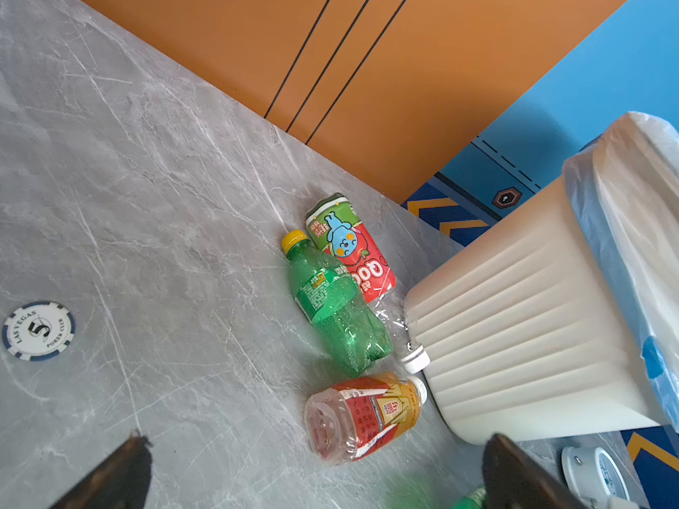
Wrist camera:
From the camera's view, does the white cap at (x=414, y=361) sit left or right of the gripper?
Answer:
right
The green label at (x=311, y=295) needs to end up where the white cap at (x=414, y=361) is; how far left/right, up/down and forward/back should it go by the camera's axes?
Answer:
11.3 centimeters to the right, then 7.2 centimeters down, then 3.1 centimeters forward
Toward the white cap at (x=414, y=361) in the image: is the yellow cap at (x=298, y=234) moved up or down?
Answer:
down
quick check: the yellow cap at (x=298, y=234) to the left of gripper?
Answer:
yes
